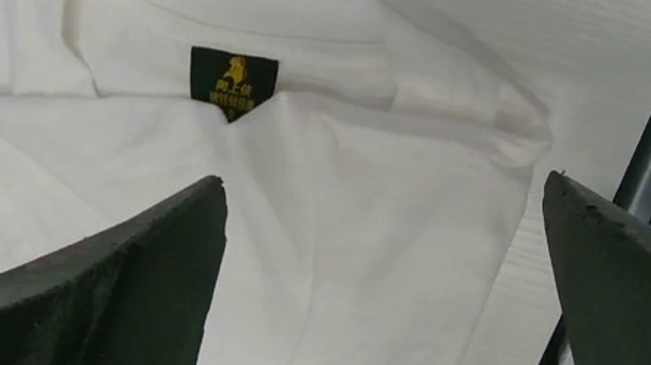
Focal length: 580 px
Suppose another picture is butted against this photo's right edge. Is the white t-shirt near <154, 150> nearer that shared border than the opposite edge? no
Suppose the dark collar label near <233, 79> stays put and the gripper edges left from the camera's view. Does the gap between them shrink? yes
